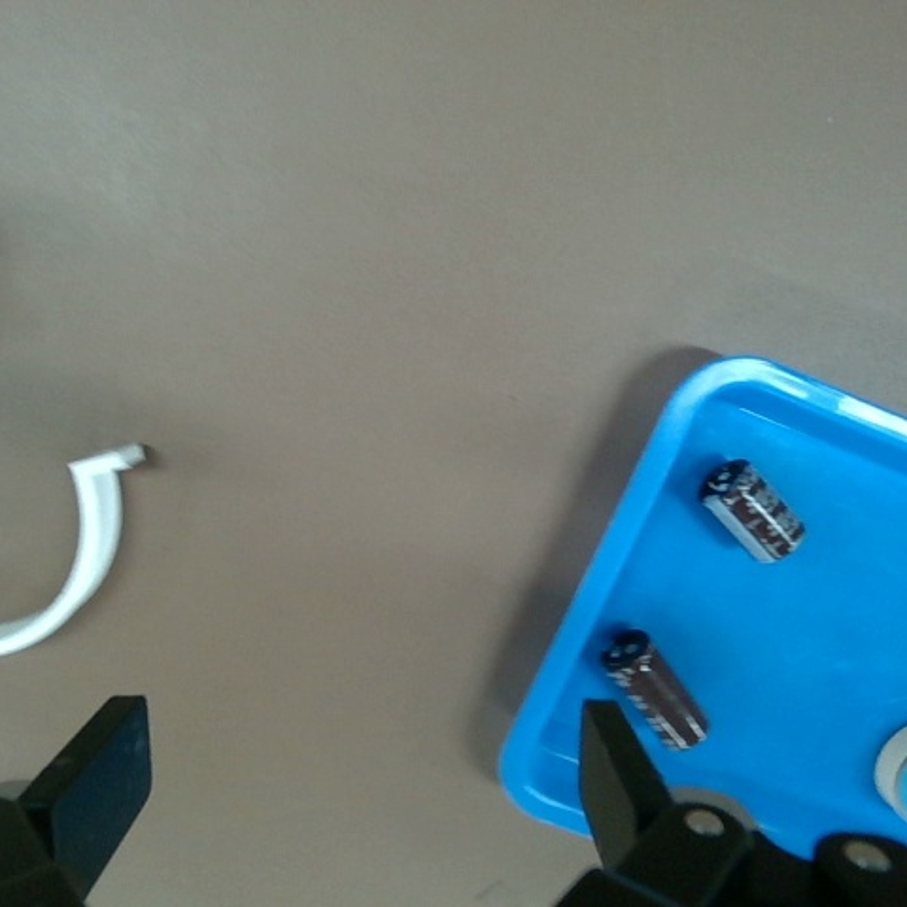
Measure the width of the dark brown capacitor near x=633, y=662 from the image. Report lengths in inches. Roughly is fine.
1

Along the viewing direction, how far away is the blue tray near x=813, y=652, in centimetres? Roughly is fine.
40

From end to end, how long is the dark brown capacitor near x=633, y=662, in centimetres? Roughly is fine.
7

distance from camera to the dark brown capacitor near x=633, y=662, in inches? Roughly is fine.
15

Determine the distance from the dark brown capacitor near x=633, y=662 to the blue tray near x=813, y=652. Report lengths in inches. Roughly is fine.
4

